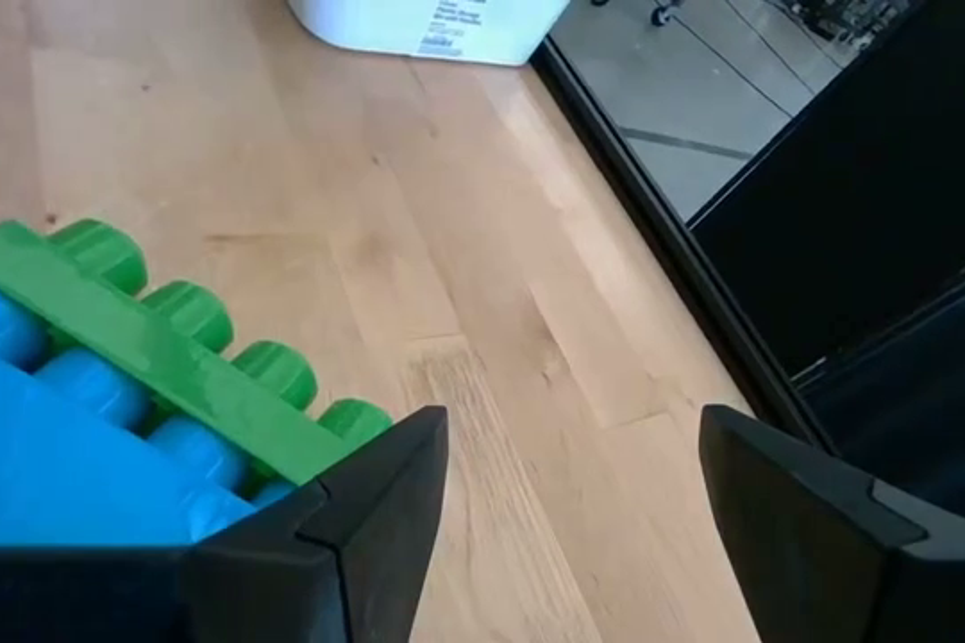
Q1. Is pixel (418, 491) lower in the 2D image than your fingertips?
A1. Yes.

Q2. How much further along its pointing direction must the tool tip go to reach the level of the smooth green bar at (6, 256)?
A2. Around 5.0cm to go.

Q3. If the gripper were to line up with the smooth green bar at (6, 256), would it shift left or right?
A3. Left for the smooth green bar at (6, 256).

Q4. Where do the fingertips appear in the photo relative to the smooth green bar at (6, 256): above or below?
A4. The fingertips appear below the smooth green bar at (6, 256) in the photo.

